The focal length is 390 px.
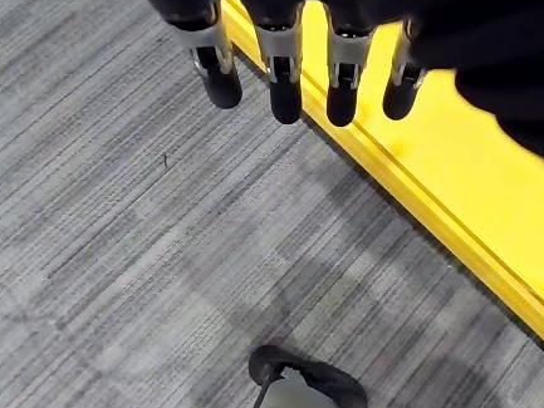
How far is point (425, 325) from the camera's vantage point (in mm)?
563

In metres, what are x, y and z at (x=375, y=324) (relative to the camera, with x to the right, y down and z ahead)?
(0.153, 0.181, 0.570)

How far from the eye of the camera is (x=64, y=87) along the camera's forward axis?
0.650 meters

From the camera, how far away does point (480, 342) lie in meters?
0.552

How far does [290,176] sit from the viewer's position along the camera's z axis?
1.992 feet

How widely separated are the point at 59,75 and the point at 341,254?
50.5 centimetres

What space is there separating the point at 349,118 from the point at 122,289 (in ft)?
1.651

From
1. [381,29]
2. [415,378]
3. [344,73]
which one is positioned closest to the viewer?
[344,73]

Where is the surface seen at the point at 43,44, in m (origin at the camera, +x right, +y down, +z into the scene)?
(-0.345, -0.244, 0.664)

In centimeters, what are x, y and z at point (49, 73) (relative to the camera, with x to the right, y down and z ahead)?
(-33.2, -19.8, 65.6)

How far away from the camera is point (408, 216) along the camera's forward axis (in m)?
0.583

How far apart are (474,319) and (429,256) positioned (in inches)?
4.57

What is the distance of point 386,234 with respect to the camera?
1.915 ft

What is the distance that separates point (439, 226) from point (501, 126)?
12.82 inches

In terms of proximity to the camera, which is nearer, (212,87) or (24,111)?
(212,87)

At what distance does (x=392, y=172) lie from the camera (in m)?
0.381

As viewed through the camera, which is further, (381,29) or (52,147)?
(52,147)

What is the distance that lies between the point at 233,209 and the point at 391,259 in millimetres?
253

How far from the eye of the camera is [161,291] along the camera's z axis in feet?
1.961

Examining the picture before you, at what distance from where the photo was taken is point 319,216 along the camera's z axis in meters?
0.596

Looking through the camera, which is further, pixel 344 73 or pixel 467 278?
pixel 467 278

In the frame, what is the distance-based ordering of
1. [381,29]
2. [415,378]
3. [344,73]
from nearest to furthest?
[344,73], [381,29], [415,378]

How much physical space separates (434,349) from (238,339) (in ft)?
0.954
